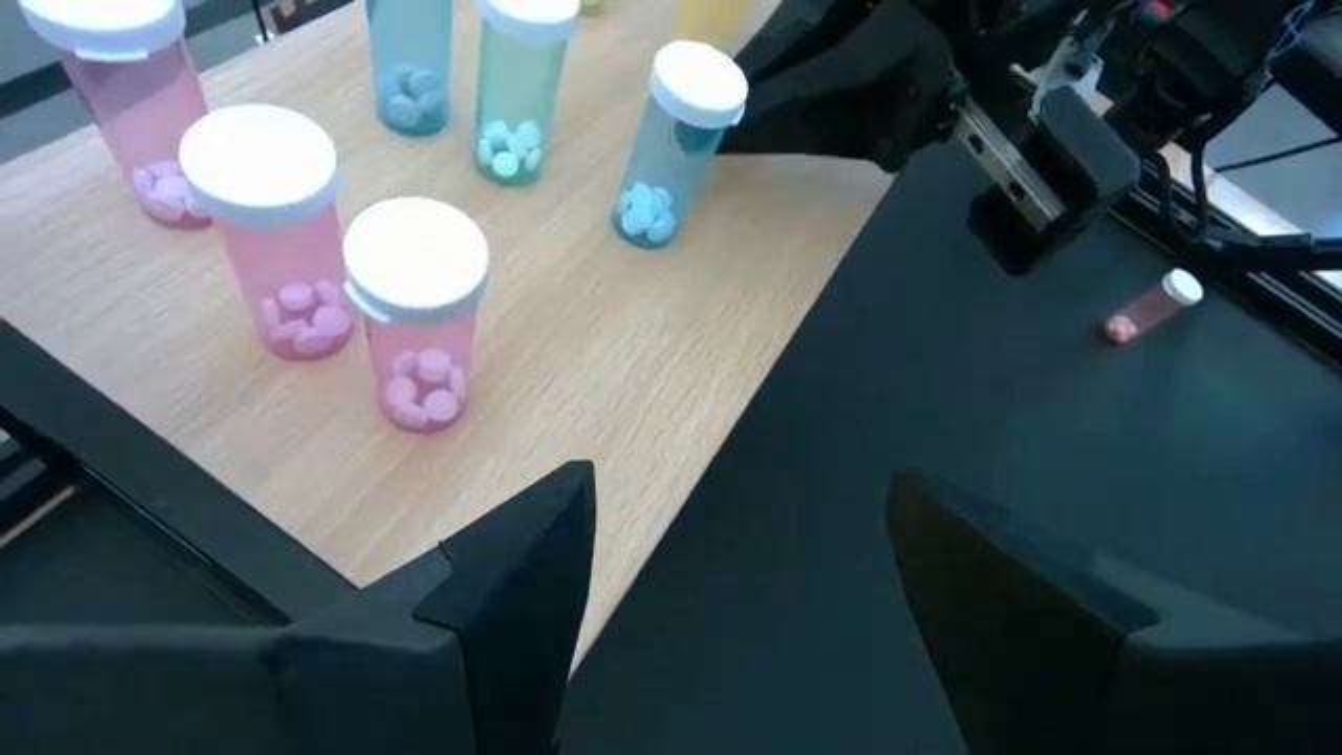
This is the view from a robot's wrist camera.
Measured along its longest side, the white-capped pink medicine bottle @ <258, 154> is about 6.0 centimeters.
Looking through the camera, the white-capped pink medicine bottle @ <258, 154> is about 13.1 centimeters away.
